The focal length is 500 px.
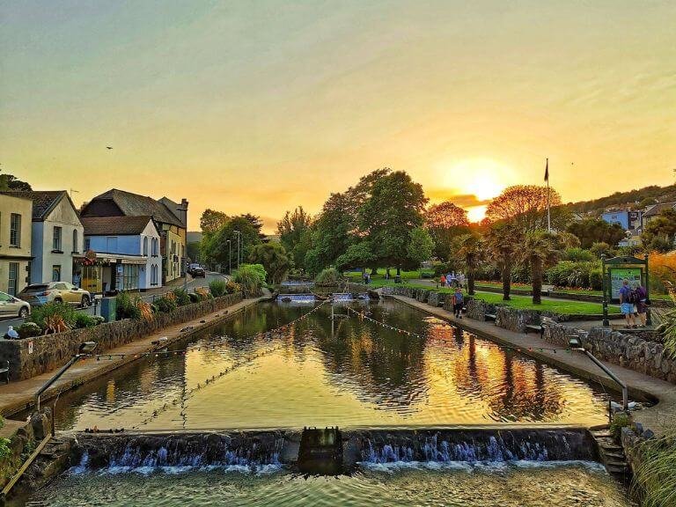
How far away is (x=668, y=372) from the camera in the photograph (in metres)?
12.7

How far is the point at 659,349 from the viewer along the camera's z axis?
43.3ft

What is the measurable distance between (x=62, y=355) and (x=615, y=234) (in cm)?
7713

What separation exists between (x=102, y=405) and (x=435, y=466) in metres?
8.45

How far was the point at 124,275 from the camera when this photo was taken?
49594mm

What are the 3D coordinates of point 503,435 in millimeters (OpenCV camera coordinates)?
(3341, 3679, 10055)

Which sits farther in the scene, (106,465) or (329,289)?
(329,289)

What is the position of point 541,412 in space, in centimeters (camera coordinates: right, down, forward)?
(484, 378, 1180)

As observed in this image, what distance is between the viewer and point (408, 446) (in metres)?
9.91

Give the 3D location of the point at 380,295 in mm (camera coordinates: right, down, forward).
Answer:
(4875, 4774, 56719)

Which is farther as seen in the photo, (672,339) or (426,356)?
(426,356)

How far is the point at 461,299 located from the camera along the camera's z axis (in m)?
29.9

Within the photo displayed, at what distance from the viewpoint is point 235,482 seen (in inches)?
353

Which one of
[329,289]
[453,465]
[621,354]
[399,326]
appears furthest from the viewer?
[329,289]

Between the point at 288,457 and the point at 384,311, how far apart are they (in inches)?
1164

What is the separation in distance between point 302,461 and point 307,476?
0.50 m

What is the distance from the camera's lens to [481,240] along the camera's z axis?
3409 centimetres

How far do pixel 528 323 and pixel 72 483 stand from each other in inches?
758

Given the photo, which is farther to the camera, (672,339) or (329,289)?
(329,289)

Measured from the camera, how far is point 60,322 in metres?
16.0

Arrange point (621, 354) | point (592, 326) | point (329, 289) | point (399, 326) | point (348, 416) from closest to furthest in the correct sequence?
point (348, 416), point (621, 354), point (592, 326), point (399, 326), point (329, 289)

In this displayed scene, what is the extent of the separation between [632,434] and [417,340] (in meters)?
14.3

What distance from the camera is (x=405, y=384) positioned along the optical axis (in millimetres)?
14883
